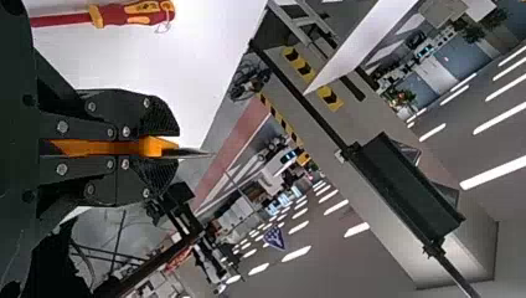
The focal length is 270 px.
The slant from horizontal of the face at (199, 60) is 0 deg.
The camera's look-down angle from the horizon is 9 deg.
